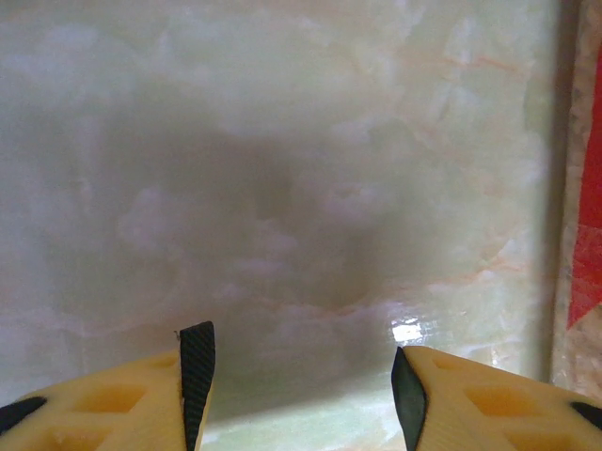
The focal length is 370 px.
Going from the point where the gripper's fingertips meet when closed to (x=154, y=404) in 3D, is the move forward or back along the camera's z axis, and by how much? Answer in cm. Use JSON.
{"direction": "back", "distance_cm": 3.3}

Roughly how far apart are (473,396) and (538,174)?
7.0cm

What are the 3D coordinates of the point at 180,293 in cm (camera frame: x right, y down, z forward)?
(-3.0, 1.7, 9.1)

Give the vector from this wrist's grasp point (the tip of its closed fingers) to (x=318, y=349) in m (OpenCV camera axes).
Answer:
(0.004, 0.004, 0.005)

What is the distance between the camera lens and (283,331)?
9.8cm

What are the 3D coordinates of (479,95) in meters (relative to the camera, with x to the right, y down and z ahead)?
(0.048, -0.035, 0.099)

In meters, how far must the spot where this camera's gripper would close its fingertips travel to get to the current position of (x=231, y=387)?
0.023

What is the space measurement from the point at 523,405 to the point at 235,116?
0.273 feet

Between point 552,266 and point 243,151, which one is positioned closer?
point 243,151

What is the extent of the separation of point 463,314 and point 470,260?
0.016 metres

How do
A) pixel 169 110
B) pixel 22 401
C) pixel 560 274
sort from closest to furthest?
1. pixel 22 401
2. pixel 169 110
3. pixel 560 274

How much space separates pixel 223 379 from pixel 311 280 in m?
0.035

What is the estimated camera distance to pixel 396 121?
0.314 ft

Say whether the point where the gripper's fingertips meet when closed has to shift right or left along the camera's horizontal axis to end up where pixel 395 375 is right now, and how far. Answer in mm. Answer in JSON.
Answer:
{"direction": "right", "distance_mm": 23}

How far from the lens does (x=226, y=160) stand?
0.089 metres

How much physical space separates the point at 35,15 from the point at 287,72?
55 millimetres

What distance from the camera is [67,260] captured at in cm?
8.5

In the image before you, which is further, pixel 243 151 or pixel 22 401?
pixel 243 151

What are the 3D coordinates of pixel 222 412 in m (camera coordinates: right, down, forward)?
(-0.021, 0.050, 0.097)

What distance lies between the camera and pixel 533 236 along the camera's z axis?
10.8 centimetres

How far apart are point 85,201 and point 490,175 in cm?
10.5

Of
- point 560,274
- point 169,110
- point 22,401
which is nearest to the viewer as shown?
point 22,401

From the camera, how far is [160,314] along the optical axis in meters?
0.091

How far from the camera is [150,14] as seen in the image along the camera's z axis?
0.082 m

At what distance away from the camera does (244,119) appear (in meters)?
0.089

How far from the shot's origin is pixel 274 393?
0.326 feet
